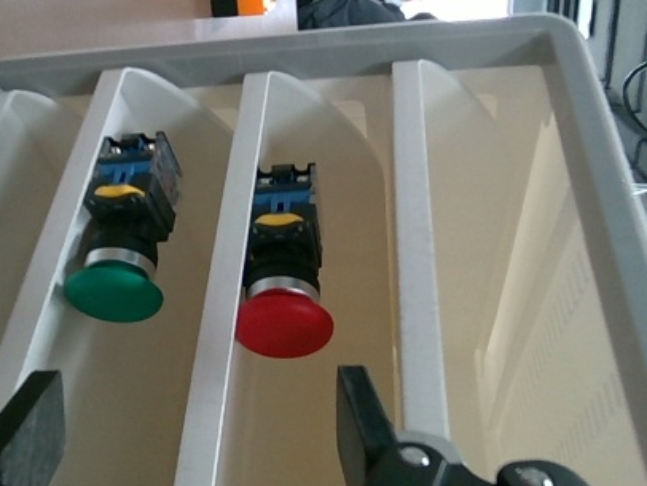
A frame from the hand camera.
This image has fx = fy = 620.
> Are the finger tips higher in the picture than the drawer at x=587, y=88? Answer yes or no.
No.
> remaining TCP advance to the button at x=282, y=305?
The approach-axis offset between the TCP and the button at x=282, y=305 is 5.5 centimeters.
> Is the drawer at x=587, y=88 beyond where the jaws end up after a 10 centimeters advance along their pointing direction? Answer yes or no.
no
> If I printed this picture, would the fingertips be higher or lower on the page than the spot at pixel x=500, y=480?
The fingertips are higher in the picture.
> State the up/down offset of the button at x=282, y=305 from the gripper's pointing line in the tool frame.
In the wrist view, the vertical jog that puts the tool tip in line with the button at x=282, y=305 is 0.6 centimeters up.
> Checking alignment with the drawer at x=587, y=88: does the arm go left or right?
Measured against the claw, the drawer at x=587, y=88 lies right.
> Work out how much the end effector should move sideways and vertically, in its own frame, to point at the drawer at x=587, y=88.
To center the drawer at x=587, y=88 on the tool axis, the gripper moves 14.2 centimeters right and 8.3 centimeters up.
